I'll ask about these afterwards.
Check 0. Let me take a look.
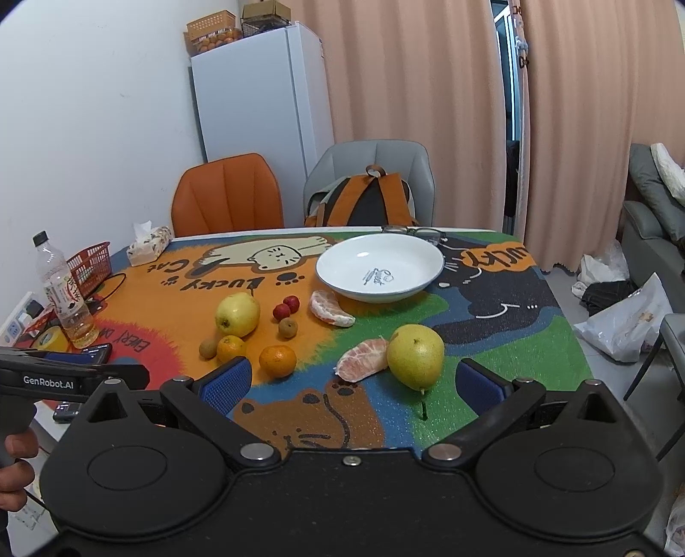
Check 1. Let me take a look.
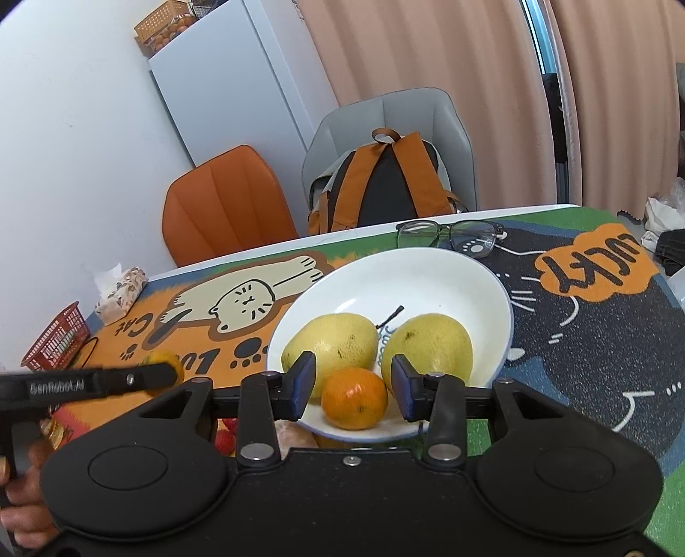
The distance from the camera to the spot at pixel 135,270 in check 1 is 63.6 cm.
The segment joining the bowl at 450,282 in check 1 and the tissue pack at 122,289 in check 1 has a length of 66.6 cm.
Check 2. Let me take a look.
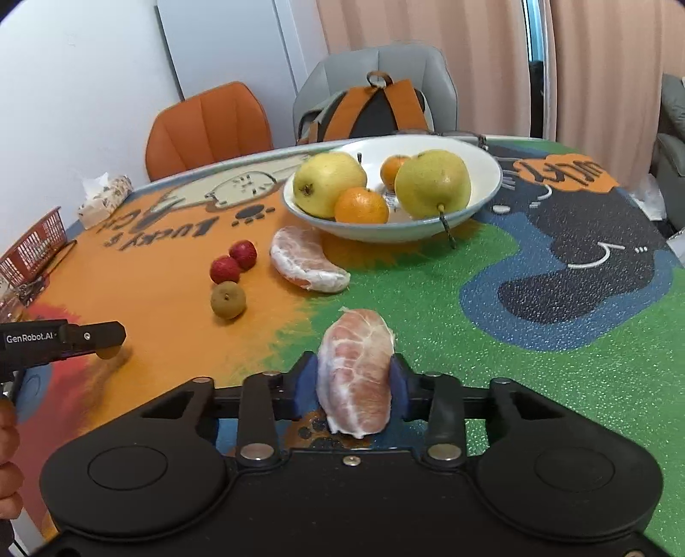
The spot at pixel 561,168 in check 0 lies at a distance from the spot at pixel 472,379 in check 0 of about 187.5 cm.
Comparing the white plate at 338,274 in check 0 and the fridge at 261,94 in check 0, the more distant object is the fridge.
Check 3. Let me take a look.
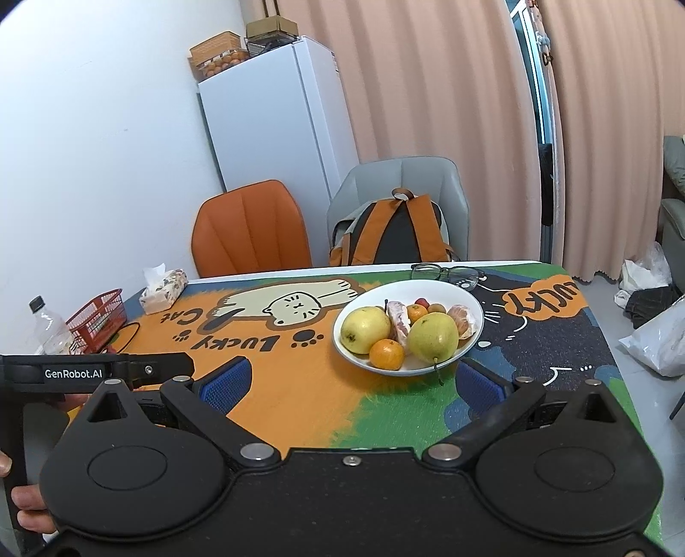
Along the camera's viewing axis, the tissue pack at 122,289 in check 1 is 57.5 cm out.
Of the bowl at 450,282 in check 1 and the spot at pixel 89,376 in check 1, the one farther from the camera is the bowl at 450,282 in check 1.
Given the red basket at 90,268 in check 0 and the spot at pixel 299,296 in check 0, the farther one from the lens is the red basket at 90,268 in check 0.
